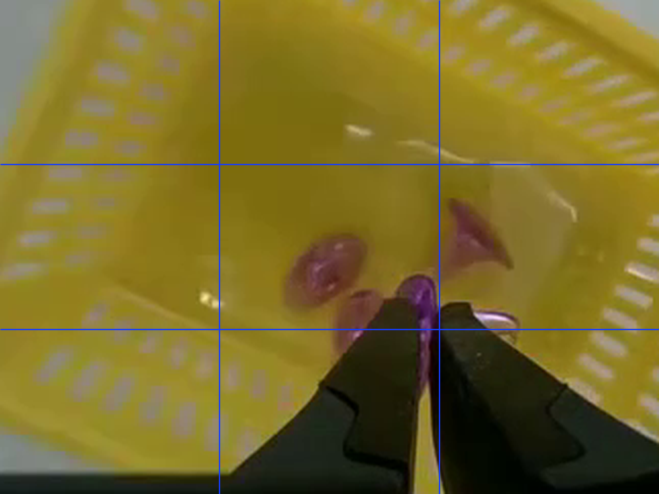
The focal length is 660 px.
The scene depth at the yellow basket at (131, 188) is 16.5 cm.
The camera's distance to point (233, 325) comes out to 17.7 cm.
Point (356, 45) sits 16.6 cm from the camera.
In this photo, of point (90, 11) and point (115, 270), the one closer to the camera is point (90, 11).
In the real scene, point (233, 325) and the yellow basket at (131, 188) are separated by 4.3 cm, point to point.
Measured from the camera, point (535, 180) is 17.6 cm away.
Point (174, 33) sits 14.9 cm from the camera.
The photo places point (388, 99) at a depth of 17.1 cm.
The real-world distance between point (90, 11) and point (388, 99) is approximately 8.0 cm.
